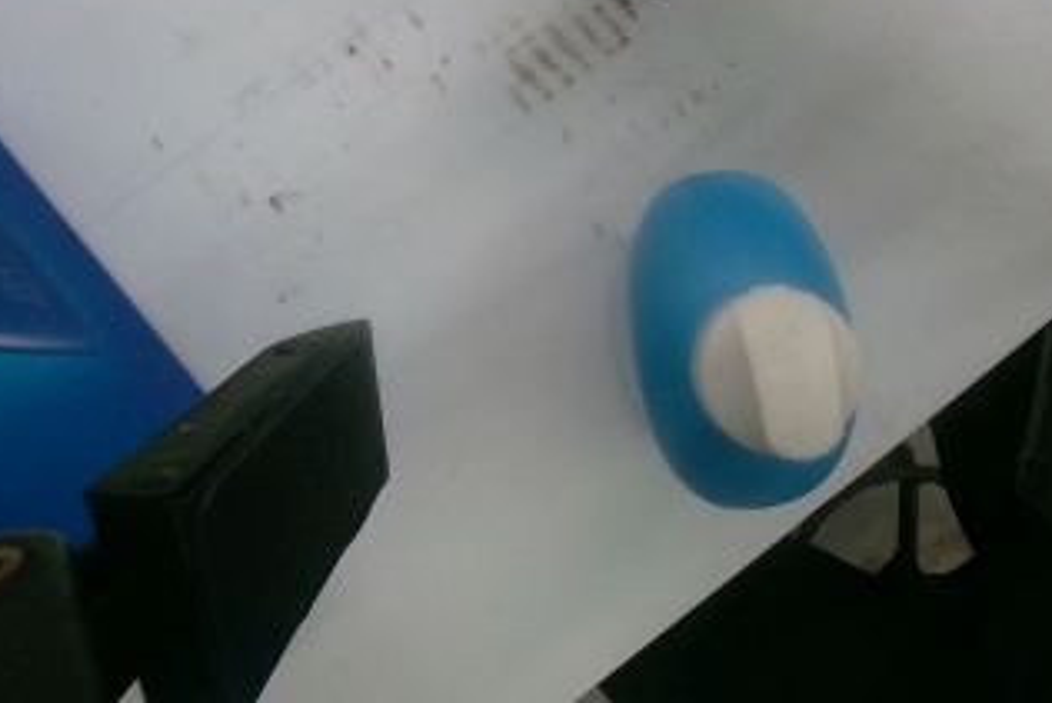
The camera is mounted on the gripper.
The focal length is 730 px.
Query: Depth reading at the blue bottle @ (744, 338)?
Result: ~138 millimeters.
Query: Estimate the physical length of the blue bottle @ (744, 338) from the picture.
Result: ~81 millimeters.
